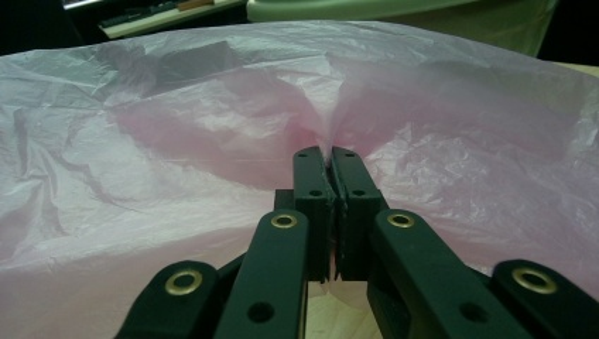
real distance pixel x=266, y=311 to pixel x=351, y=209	3.9 cm
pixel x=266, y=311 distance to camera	5.4 cm
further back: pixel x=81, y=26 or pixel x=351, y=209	pixel x=81, y=26
